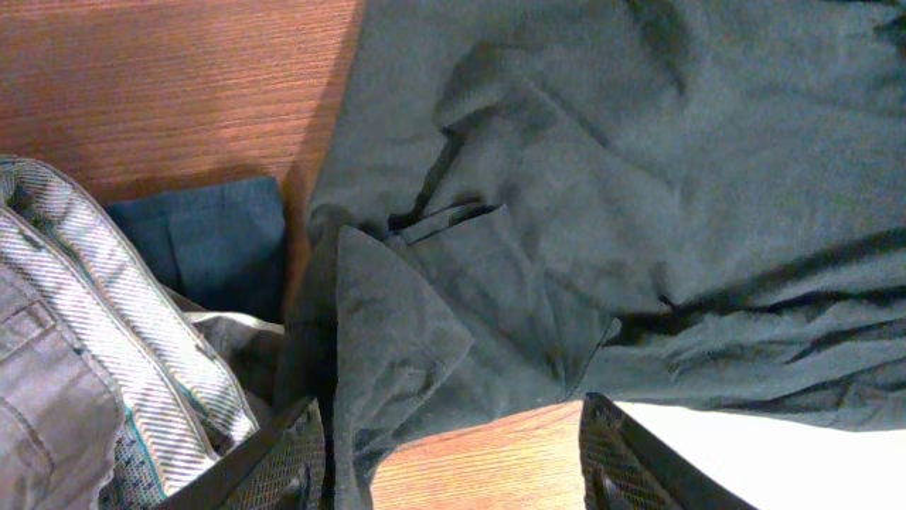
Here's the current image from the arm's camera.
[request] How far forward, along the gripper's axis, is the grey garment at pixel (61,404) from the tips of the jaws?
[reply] 6.5 cm
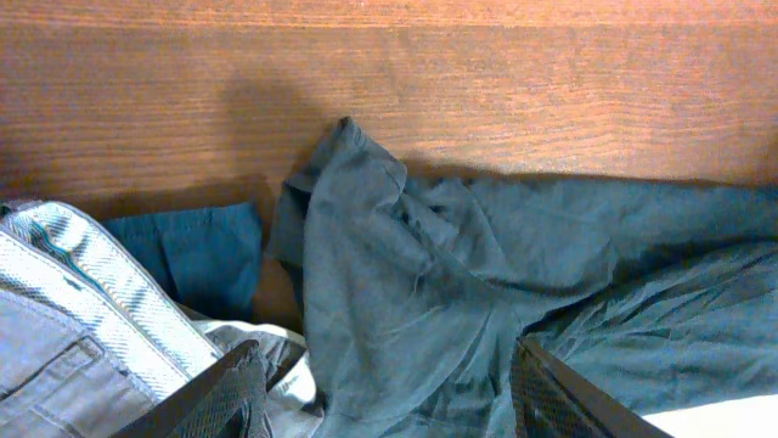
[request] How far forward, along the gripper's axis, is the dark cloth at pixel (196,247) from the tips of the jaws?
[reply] 14.0 cm
